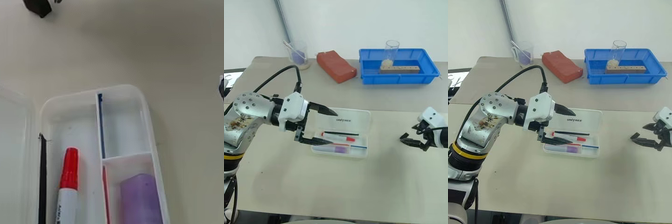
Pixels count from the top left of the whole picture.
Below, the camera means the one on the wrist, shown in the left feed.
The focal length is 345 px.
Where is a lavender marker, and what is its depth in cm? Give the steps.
Location: (139, 212)
Edges: (120, 222), (162, 217)
Apparent span = √((162 − 120)² + (222 − 217)²) = 42 px
True span ≈ 2.8 cm
Depth = focal length × true span ÷ apparent span = 345 × 2.8 ÷ 42 = 23.0 cm
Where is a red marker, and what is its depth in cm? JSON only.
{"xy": [66, 198], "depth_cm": 23.9}
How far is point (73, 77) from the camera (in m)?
0.317
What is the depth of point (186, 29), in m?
0.315
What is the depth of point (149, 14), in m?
0.339
